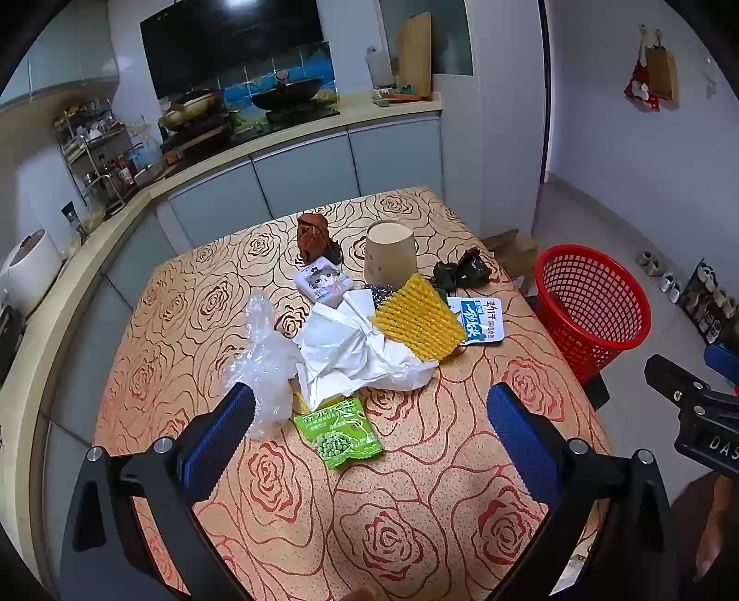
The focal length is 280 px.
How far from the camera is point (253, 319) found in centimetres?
27.9

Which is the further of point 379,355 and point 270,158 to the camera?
point 270,158

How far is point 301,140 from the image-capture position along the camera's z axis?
87.2cm

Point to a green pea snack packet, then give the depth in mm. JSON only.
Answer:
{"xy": [340, 432], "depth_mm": 214}

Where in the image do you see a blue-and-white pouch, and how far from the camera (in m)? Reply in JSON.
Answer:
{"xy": [481, 319], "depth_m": 0.302}

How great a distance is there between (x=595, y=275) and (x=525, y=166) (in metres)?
0.726

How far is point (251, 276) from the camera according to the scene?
430 mm

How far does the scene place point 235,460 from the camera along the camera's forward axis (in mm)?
232

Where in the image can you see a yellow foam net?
[416, 319]

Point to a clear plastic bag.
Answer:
(263, 356)

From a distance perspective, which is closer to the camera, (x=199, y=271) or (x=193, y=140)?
(x=199, y=271)

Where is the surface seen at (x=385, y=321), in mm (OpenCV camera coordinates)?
(17, 14, 273)

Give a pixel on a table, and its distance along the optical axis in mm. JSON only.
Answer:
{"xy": [416, 509], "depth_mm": 187}

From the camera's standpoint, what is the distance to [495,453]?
0.206 metres

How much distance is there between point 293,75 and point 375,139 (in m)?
0.688

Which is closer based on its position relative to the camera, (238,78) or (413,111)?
(413,111)

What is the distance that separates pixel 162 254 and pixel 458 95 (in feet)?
4.032

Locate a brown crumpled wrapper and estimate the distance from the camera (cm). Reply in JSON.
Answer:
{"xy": [314, 231], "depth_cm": 35.3}

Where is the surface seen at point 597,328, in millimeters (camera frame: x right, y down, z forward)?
(419, 38, 396)

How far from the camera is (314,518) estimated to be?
190 mm

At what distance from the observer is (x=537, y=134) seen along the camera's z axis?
0.779 meters

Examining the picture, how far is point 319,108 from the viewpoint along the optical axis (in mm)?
1037

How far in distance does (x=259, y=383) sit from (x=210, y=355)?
0.157 m
